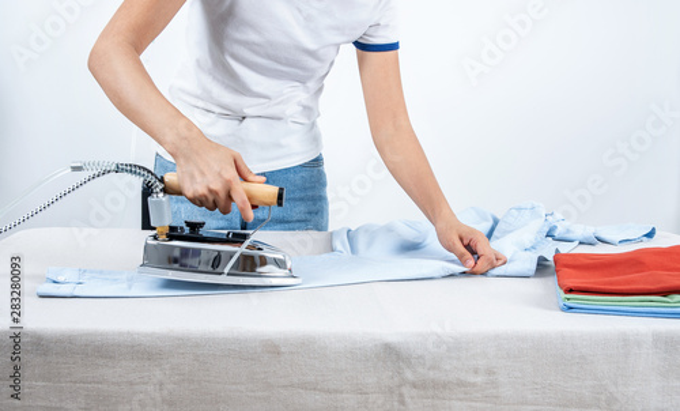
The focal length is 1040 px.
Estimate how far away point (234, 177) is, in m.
1.388
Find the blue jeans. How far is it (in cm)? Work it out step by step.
Location: (283, 217)
Edge pixels: (170, 206), (327, 199)
Span in pixels = √((327 − 170)² + (206 − 199)²) = 157 px
Real span ≈ 28.1 cm
Distance from the camera = focal length × real span / span in pixels = 1040 × 28.1 / 157 = 186.1 cm
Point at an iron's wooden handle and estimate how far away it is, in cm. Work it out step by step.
Location: (249, 188)
Edge pixels: (163, 183), (284, 196)
Span in pixels = √((284 − 163)² + (196 − 183)²) = 122 px
Real span ≈ 16.5 cm
Distance from the camera = focal length × real span / span in pixels = 1040 × 16.5 / 122 = 140.7 cm
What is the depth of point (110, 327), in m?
1.295
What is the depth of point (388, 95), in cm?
186.0
